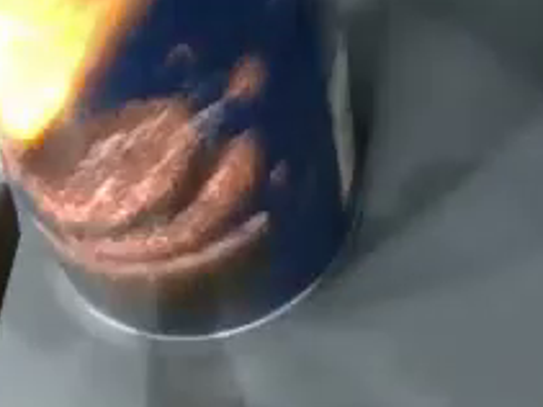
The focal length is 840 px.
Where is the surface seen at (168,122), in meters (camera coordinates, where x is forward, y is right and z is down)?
(0.123, -0.015, -0.012)

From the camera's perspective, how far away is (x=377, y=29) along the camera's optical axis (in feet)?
0.665

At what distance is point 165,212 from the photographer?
13.6 cm

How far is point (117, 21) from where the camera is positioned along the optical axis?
109 mm

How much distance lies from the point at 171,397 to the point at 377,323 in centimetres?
4.4

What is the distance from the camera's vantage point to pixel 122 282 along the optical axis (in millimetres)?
154

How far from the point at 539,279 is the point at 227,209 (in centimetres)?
6.7

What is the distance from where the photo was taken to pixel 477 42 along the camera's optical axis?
0.195 metres

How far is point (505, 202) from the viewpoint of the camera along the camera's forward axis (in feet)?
0.571

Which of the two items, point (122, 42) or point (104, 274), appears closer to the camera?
point (122, 42)

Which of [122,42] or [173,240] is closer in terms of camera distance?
[122,42]

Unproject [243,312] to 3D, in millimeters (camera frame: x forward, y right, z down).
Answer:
(165, -6, 22)

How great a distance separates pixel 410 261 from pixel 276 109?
0.177ft

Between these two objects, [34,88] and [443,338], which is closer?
[34,88]

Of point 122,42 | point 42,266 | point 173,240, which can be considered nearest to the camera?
point 122,42

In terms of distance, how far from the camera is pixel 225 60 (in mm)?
121

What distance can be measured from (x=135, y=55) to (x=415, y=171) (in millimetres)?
85

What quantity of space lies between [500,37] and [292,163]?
0.257ft

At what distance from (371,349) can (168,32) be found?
0.261ft

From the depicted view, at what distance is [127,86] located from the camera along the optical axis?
0.117m

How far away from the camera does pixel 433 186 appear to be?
17.9 cm

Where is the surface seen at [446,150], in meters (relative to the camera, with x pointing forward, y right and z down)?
(0.183, 0.038, -0.011)

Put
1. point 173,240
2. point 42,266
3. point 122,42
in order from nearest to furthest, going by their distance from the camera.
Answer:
point 122,42 < point 173,240 < point 42,266
